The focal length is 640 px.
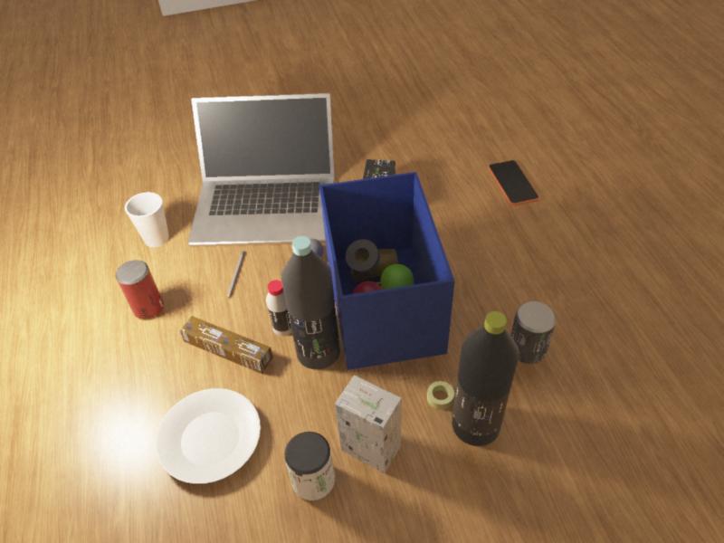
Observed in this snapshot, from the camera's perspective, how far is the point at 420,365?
125.7 cm

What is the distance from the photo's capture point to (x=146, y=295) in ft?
4.292

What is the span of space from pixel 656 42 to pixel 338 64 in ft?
3.285

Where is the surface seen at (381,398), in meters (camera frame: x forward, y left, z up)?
(1.025, -0.031, -0.203)

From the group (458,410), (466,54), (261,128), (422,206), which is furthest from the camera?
(466,54)

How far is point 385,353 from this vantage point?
1236mm

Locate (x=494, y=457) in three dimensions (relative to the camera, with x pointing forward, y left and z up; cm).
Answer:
(112.4, -23.2, -32.5)

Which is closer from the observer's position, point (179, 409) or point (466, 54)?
point (179, 409)

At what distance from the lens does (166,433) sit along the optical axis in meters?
1.162

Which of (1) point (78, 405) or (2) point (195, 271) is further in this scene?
(2) point (195, 271)

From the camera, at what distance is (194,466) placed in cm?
112.8

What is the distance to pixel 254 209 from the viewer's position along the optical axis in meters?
1.557

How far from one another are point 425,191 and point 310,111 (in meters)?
0.342

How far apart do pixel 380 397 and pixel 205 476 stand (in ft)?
1.125

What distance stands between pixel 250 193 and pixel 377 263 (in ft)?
1.459

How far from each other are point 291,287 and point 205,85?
3.643ft

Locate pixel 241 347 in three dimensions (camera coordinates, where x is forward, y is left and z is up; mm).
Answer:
(1257, 236, -148)

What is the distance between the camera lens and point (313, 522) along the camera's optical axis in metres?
1.061

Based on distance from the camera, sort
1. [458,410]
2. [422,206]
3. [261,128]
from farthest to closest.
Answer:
[261,128]
[422,206]
[458,410]

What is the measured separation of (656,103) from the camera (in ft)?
5.915

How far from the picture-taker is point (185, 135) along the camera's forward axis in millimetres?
1791

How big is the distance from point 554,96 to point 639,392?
0.975 meters

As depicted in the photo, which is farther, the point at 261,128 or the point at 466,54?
the point at 466,54
